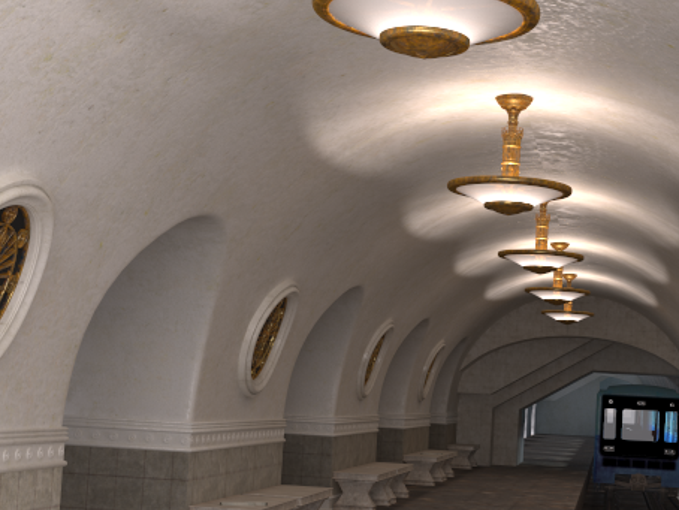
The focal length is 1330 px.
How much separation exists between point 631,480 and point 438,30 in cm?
2695

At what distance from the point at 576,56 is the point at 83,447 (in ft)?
18.4

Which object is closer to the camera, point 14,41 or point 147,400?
point 14,41

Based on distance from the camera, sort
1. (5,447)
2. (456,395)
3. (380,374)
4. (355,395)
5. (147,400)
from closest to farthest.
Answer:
1. (5,447)
2. (147,400)
3. (355,395)
4. (380,374)
5. (456,395)

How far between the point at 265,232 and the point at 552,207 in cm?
589

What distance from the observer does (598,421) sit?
1239 inches

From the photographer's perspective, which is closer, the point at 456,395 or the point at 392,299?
the point at 392,299

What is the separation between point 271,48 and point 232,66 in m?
0.26

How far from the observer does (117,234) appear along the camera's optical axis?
892 cm

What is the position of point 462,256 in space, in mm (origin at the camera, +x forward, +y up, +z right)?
(19244, -22, 1798)

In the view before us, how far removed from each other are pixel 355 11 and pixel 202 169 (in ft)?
12.6

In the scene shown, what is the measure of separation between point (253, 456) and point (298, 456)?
155 inches

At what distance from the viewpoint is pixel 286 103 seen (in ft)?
30.9

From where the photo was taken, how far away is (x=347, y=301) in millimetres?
16848

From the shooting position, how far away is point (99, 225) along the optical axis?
860 centimetres

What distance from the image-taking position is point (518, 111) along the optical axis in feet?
34.9

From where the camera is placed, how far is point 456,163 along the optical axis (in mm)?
13198

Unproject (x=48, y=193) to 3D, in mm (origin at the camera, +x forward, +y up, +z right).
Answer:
(7600, 338, -1613)

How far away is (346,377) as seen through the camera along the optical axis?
702 inches

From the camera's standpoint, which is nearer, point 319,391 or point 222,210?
point 222,210

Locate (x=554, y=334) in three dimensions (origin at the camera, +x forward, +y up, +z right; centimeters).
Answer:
(2939, -177, 480)

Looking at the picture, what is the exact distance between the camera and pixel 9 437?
818 cm

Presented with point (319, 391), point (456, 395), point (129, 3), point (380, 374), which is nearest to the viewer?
point (129, 3)
